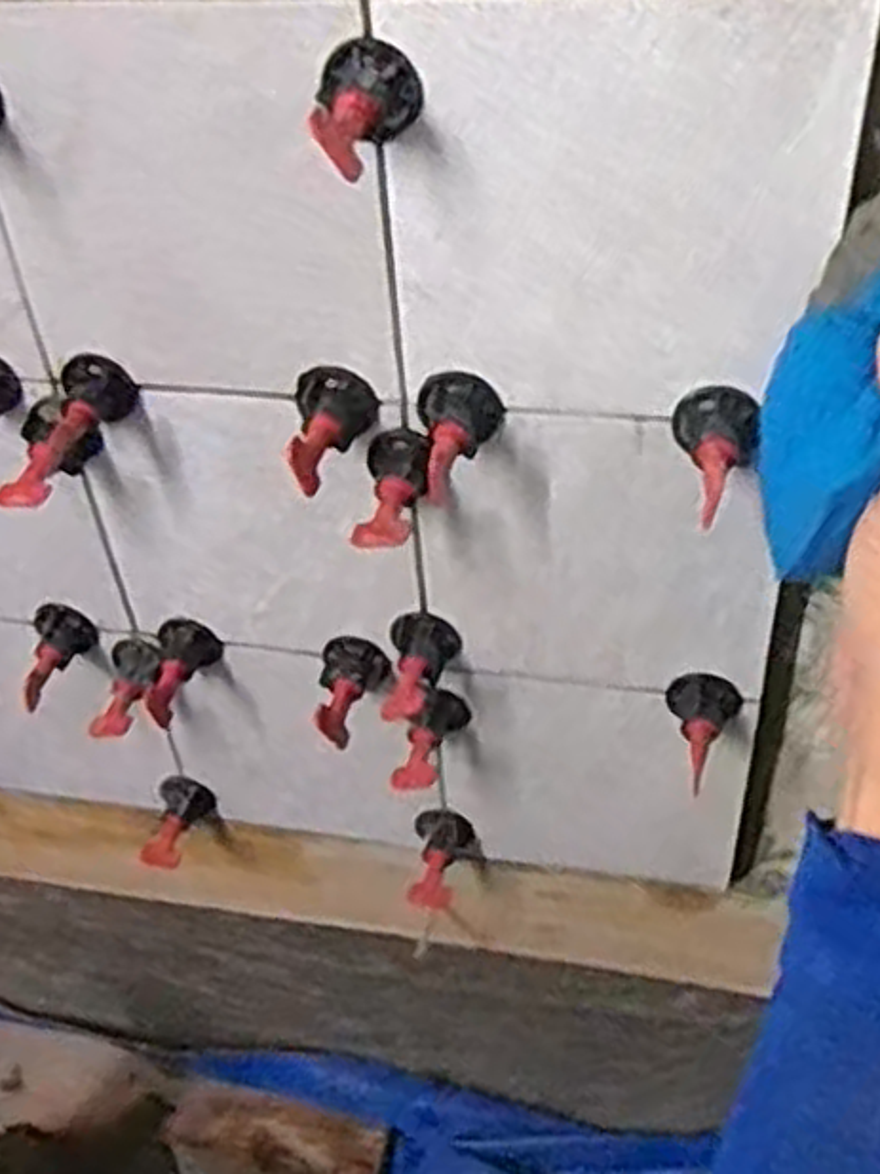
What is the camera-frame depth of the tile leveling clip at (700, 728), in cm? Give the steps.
Opposite edges: (699, 672), (699, 792)
True span across the view ≈ 5.2 cm
Span in pixels = 792 − 672 = 120 px
Focal length ≈ 1230 px
Distance from the camera = focal length × true span ÷ span in pixels = 1230 × 5.2 ÷ 120 = 53.3 cm
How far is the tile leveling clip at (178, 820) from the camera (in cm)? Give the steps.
Opposite edges: (195, 780), (168, 869)
True span across the view ≈ 5.2 cm
Span in pixels = √((195 − 168)² + (869 − 780)²) = 93 px
Distance from the camera = focal length × true span ÷ span in pixels = 1230 × 5.2 ÷ 93 = 68.8 cm
